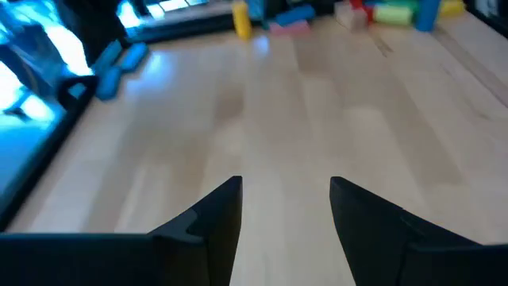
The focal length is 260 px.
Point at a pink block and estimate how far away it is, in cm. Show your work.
Pixel: (298, 28)
Endpoints: (270, 28), (309, 26)
Span in pixels = sqrt((309 - 270)^2 + (28 - 26)^2) = 39 px
True span ≈ 7.7 cm
Depth = focal length * true span / span in pixels = 260 * 7.7 / 39 = 51.3 cm
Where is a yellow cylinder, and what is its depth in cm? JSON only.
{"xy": [240, 19], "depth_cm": 51.2}
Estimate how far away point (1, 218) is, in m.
0.302
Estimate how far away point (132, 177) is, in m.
0.326
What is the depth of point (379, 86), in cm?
36.6
